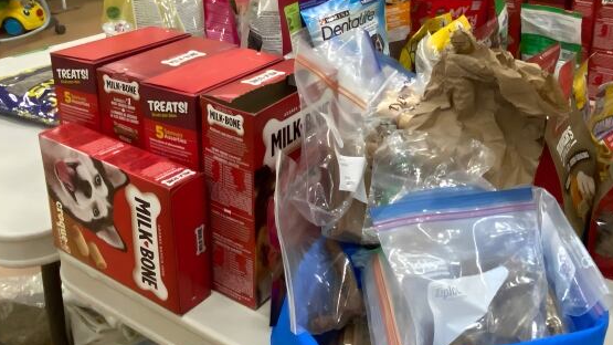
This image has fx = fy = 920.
the red milk-bone box at pixel [247, 176] long side = 254 millimeters
lens-to-clear plastic bag at pixel [487, 267] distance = 913 millimeters
the red milk-bone box at pixel [247, 176] distance from the ziploc bag at pixel [313, 264] = 119 millimeters
depth at the red milk-bone box at pixel [247, 176] = 998 millimeters
